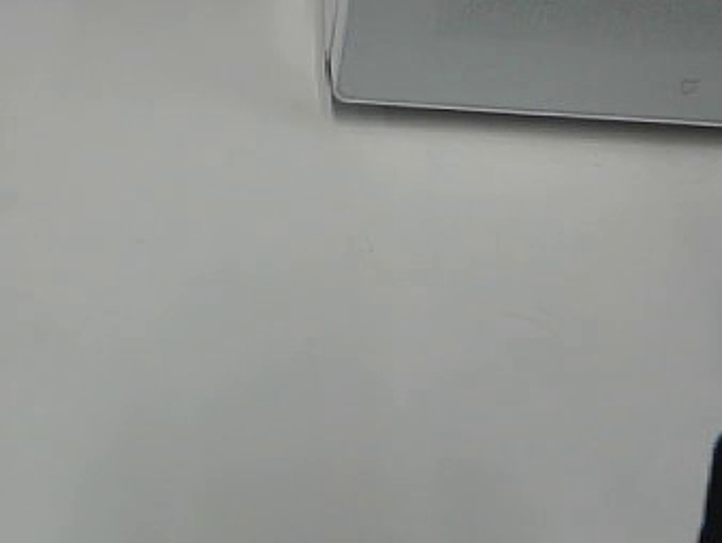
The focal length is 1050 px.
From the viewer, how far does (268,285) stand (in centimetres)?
44.5

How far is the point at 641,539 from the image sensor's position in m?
0.387

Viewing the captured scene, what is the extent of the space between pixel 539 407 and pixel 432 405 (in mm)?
41

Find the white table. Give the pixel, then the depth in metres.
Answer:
[35, 244], 0.445 metres

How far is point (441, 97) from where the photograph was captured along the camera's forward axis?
50.3 cm

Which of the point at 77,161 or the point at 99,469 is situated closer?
the point at 99,469

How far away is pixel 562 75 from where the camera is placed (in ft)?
1.628

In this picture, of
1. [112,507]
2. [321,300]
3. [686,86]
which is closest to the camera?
[112,507]

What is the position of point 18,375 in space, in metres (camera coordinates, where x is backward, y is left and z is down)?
(-0.403, 0.133, 0.040)

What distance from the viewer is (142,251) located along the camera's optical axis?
0.450 metres

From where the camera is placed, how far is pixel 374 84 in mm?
492

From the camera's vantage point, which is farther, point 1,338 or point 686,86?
point 686,86

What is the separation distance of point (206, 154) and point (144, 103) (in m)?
0.047

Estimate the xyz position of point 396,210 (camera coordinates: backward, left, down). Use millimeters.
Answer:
(-477, -16, -28)

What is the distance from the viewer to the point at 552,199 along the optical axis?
49.3 cm

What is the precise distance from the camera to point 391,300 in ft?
1.465

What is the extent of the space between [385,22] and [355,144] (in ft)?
0.210

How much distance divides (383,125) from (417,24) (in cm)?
6.2
